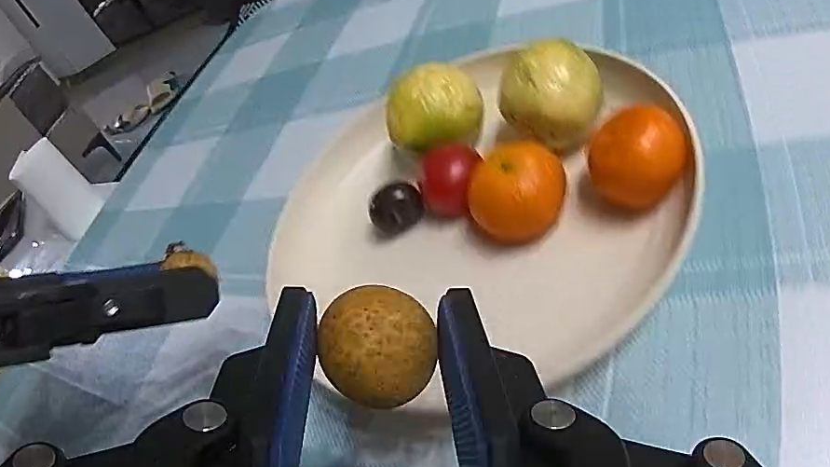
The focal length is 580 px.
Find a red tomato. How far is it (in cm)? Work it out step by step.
Location: (448, 169)
Endpoints: (436, 213), (456, 142)
Size in the image = √((456 − 436)² + (213 − 142)²) = 74 px
Actual size ≈ 3.3 cm
Depth = focal length × actual size / size in the image = 580 × 3.3 / 74 = 25.9 cm
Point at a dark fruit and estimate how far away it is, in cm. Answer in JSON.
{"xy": [396, 207], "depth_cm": 26.2}
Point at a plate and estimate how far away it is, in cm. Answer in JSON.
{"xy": [557, 299], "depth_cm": 20.6}
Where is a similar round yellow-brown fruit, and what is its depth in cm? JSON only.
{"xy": [375, 337], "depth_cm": 11.4}
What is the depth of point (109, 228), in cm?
44.7
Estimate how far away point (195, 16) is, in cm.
259.6
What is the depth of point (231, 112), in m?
0.481
